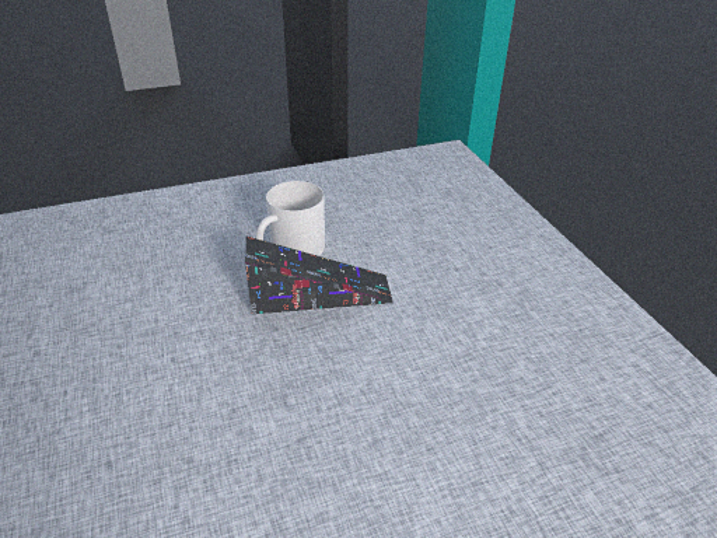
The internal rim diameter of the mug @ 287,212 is 0.08 metres.
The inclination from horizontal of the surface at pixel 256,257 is 24°.
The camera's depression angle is 38°.
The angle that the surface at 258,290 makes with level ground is 90°.
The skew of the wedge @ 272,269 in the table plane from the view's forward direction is 82°.
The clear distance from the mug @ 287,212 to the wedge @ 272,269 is 0.03 metres.
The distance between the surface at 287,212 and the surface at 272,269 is 0.11 metres.
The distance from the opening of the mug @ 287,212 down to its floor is 0.08 metres.
